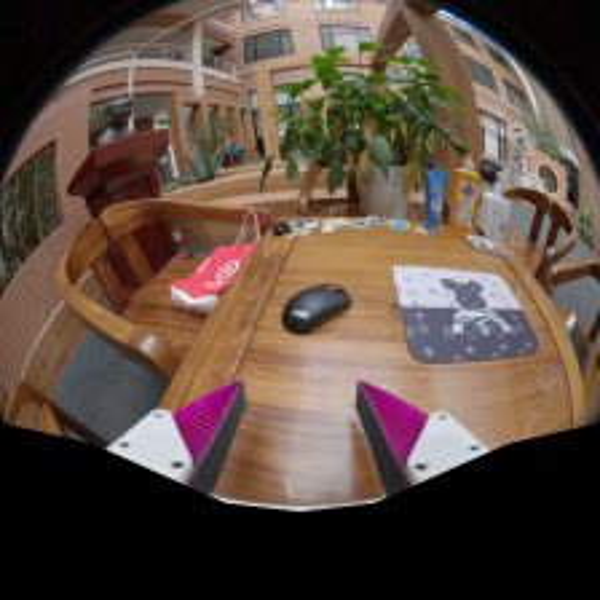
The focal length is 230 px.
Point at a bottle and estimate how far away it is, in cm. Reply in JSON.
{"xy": [464, 202], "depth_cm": 44.1}
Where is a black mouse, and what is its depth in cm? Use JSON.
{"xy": [309, 309], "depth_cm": 29.7}
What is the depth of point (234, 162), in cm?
562.9
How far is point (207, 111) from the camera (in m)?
4.302
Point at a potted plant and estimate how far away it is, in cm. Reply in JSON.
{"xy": [389, 135], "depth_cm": 79.4}
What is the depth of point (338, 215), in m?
1.158
